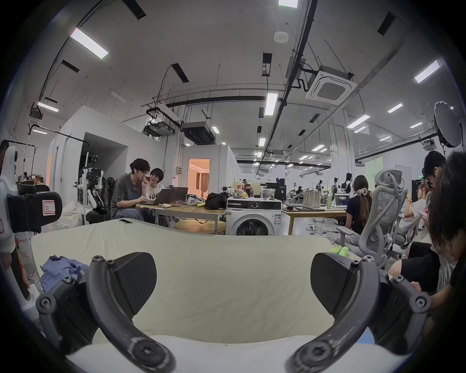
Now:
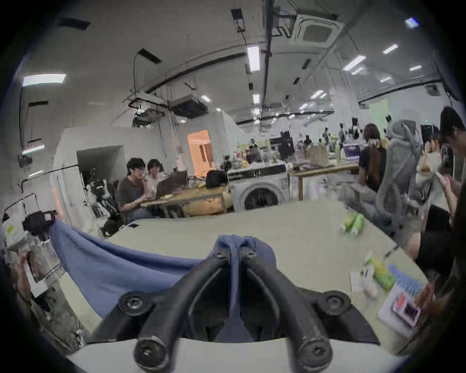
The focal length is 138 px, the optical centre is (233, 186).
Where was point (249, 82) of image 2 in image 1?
[259, 125]
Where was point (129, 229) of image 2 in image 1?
[120, 223]
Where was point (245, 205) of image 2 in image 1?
[237, 233]
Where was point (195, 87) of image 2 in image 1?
[210, 116]
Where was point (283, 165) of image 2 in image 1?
[279, 203]
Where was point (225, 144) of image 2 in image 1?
[222, 177]
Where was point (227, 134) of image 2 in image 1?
[227, 168]
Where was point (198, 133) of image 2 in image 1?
[200, 160]
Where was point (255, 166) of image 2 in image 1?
[253, 199]
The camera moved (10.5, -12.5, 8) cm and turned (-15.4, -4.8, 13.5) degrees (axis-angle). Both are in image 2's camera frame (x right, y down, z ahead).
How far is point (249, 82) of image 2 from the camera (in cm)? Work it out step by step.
Match in image 1: (259, 125)
Lens distortion: too large to triangulate
Depth ≈ 653.3 cm
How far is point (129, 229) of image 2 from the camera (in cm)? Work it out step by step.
Match in image 1: (120, 223)
Lens distortion: too large to triangulate
Depth ≈ 105.9 cm
